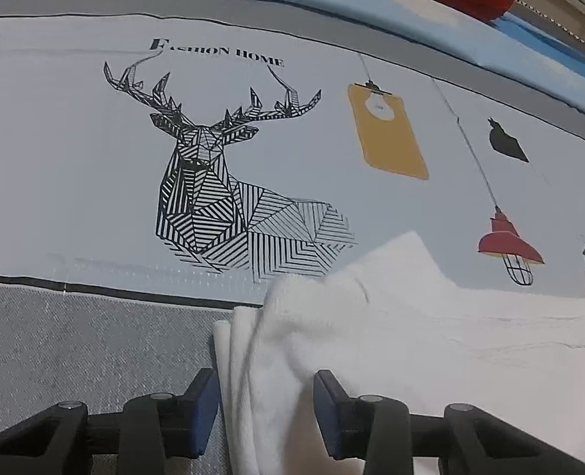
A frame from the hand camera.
(1) Straight-line distance, the surface at (349, 222) to the surface at (120, 125)?
Solution: They're about 7.0 in apart.
(2) Estimate depth: the surface at (181, 119).
Solution: Roughly 11.6 in.
(3) What is the distance between the surface at (198, 315) and the surface at (181, 119), measured point to point?
Solution: About 6.2 in, straight-line.
